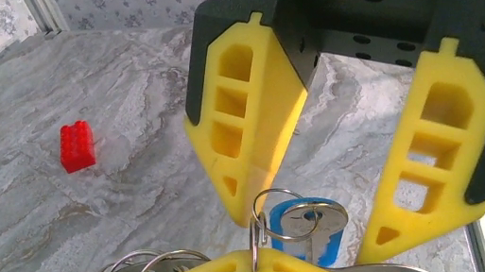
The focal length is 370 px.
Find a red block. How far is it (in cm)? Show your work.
Pixel: (77, 145)
Endpoints: (60, 148), (93, 144)
Size in the image = √((93 - 60)² + (148 - 144)²) = 33 px
True size ≈ 3.6 cm
Depth = focal length × true size / size in the image = 370 × 3.6 / 33 = 40.4 cm
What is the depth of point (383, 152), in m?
0.36
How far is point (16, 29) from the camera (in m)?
0.73
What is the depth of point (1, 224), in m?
0.37
